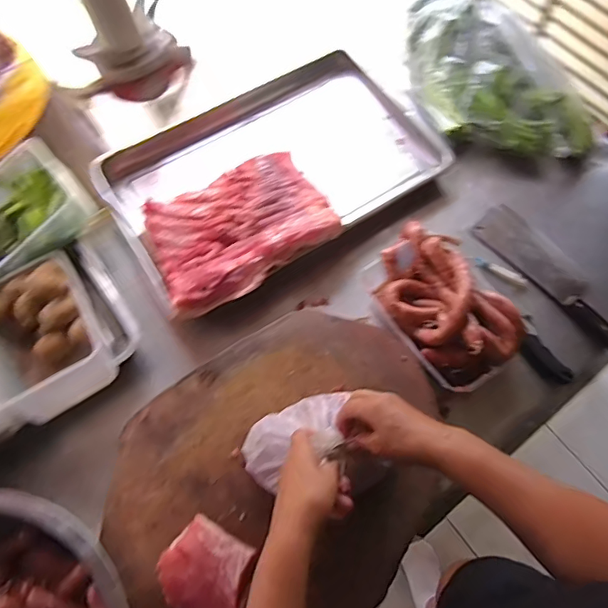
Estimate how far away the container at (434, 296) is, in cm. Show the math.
Endpoints: (388, 246), (498, 371)
Real size ≈ 26.5 cm
Size in pixels = √((498 - 388)² + (371 - 246)²) = 167 px
Focal length ≈ 490 px
Distance = focal length · real size / size in pixels = 490 · 26.5 / 167 = 77.8 cm
